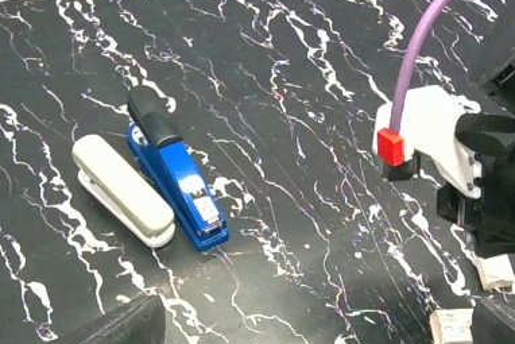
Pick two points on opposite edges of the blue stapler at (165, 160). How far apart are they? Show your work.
Real span ~ 15.2 cm
Opposite edges: (129, 95), (213, 244)
Apparent span = sqrt((213 - 129)**2 + (244 - 95)**2) = 171 px
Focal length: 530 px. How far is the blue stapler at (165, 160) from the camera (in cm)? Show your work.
Distance = focal length * real span / apparent span = 530 * 15.2 / 171 = 47.1 cm
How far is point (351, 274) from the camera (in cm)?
48.9
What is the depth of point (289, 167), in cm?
53.2
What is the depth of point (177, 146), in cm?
46.0
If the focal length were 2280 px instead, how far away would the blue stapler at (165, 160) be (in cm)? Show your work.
Distance = focal length * real span / apparent span = 2280 * 15.2 / 171 = 202.7 cm
